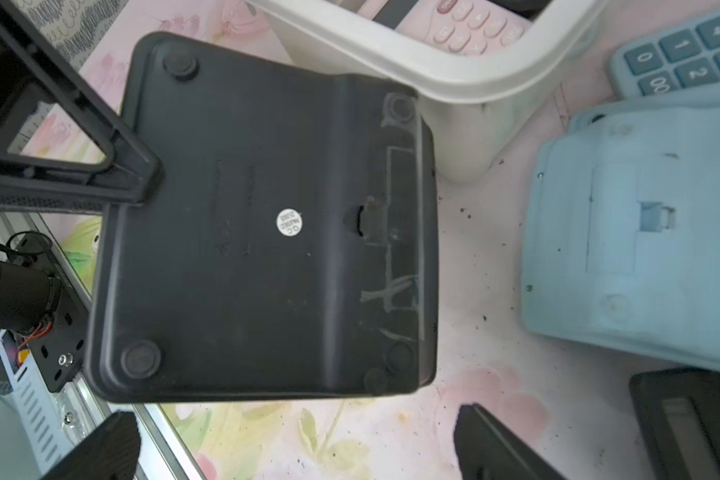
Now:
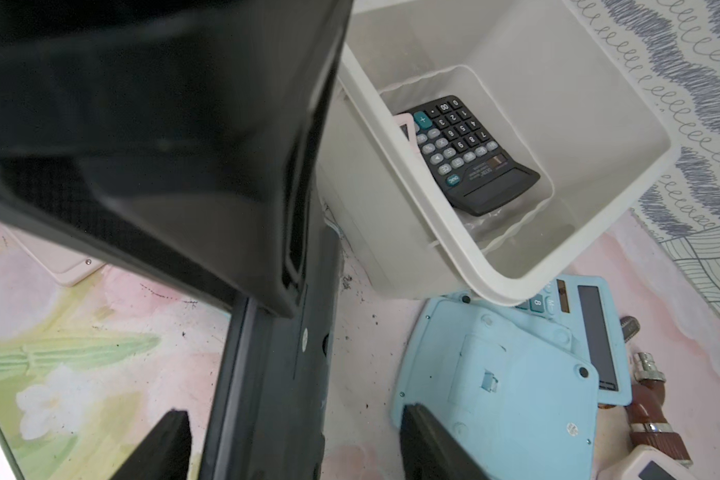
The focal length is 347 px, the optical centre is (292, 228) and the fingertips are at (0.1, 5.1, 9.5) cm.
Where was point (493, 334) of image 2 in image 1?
[643, 144]
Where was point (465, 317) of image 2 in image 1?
[589, 144]
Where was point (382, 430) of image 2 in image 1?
[517, 342]
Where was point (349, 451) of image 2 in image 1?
[476, 376]
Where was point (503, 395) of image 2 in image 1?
[687, 226]
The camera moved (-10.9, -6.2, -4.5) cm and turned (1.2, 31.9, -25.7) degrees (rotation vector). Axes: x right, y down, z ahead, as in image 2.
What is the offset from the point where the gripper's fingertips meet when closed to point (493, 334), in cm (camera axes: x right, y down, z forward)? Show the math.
Same point in image 1: (643, 144)
Lens distortion: small
With the camera's turn undone = (643, 144) rotated by (-1.2, -31.9, 25.7) degrees = (378, 253)
Shift in x = 378 − 493 = -115 px
Pixels from centre = 378 − 292 = 86 px
Depth = (focal length × move right − pixels from centre × move ahead) / shift = (347 × (-10.9) − 86 × (-4.5)) / (-115) = (-3782.3 − (-387)) / (-115) = -3395.3 / (-115) = 29.5 cm
Right of the camera ≈ 17.1 cm
Down from the camera ≈ 8.4 cm
From the fingertips = (right, down, depth) − fingertips = (17.1, 8.4, 29.5) − (0.1, 5.1, 9.5) = (17.0, 3.3, 20.0) cm
Between the fingers? no
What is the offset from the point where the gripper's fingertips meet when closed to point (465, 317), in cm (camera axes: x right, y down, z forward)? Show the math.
Same point in image 1: (589, 144)
Lens distortion: small
With the camera's turn undone = (589, 144) rotated by (-1.2, -31.9, 25.7) degrees = (352, 238)
Shift in x = 352 − 465 = -113 px
Pixels from centre = 352 − 292 = 60 px
Depth = (focal length × move right − pixels from centre × move ahead) / shift = (347 × (-10.9) − 60 × (-4.5)) / (-113) = (-3782.3 − (-270)) / (-113) = -3512.3 / (-113) = 31.1 cm
Right of the camera ≈ 15.6 cm
Down from the camera ≈ 7.4 cm
From the fingertips = (right, down, depth) − fingertips = (15.6, 7.4, 31.1) − (0.1, 5.1, 9.5) = (15.5, 2.3, 21.6) cm
Between the fingers? no
